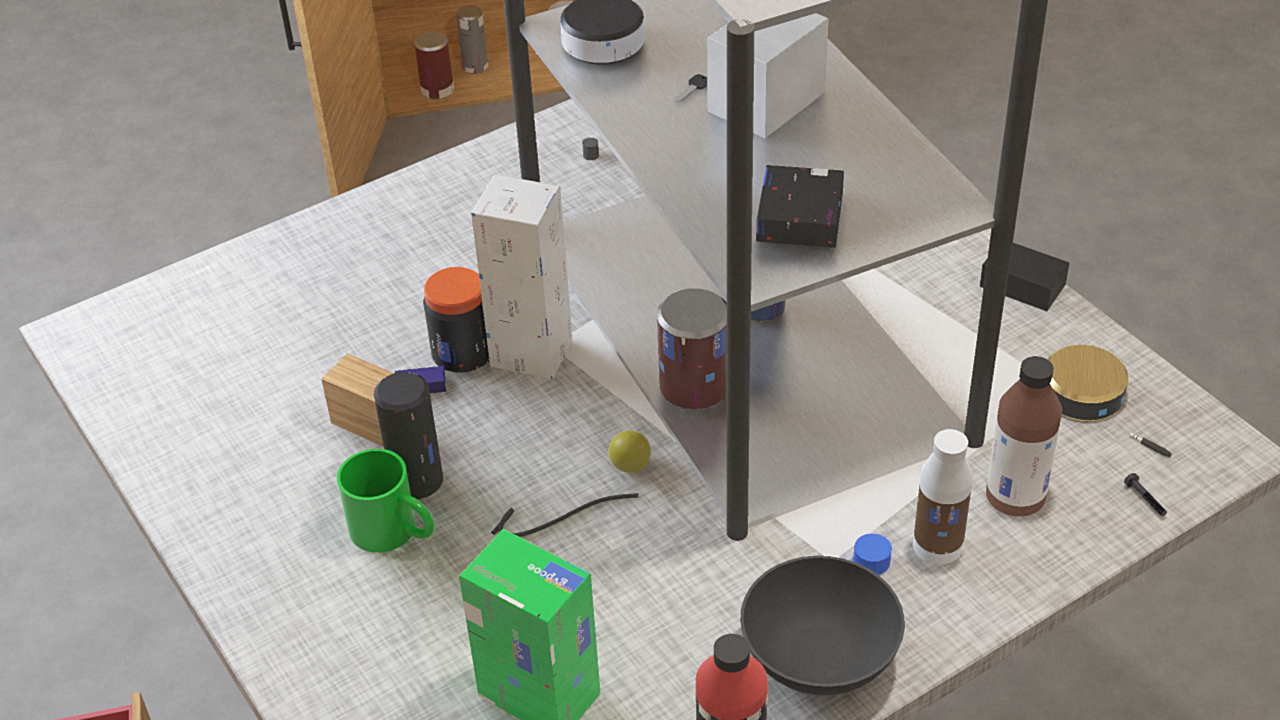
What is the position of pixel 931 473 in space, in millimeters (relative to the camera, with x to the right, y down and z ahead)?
(267, 104, 1638)

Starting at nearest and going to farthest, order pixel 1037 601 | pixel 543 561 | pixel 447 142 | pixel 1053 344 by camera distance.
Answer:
pixel 543 561 → pixel 1037 601 → pixel 1053 344 → pixel 447 142

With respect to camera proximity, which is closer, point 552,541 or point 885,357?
point 552,541

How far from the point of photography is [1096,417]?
5.994 ft

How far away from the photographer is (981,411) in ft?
5.827

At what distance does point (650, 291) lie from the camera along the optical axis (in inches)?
78.34

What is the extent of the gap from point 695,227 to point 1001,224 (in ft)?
0.903

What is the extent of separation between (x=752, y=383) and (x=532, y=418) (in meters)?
0.233

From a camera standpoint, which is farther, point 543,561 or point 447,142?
point 447,142

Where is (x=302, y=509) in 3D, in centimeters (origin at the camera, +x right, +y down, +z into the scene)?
(-33.6, 14.9, 178.4)

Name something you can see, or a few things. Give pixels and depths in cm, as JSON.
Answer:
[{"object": "cylinder", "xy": [873, 552], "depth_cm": 169.3}, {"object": "bowl", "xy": [822, 624], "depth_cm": 165.4}]

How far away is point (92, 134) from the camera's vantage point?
3.534 metres

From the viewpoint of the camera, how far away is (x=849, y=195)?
1646mm

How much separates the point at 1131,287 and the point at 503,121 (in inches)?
48.94

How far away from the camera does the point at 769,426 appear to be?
1.834 meters

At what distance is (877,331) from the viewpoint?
1.931 meters

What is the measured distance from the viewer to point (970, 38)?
144.59 inches

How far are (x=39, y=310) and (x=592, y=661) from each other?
1.924 meters
